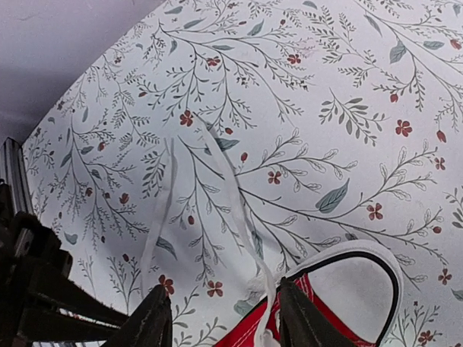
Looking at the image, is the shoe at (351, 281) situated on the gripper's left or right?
Right.
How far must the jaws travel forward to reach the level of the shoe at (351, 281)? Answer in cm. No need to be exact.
2 centimetres.
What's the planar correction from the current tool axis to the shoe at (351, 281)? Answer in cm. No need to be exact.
Right by 7 centimetres; down by 3 centimetres.
